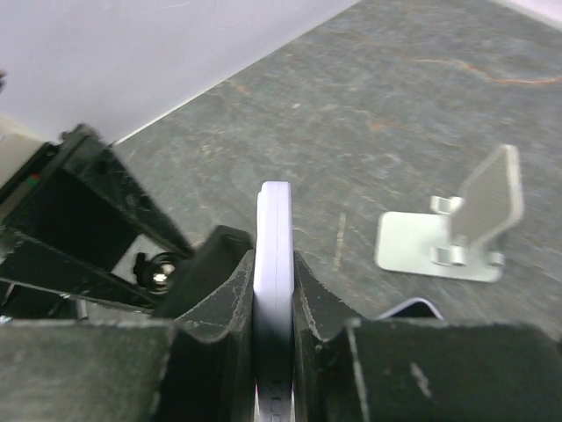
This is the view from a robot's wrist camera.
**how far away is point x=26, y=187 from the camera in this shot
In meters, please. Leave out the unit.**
0.157

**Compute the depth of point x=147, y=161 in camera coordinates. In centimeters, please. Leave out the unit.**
54.1

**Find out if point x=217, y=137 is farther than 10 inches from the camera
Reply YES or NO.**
YES

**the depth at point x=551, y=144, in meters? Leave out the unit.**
0.362

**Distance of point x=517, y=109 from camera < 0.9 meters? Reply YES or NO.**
YES

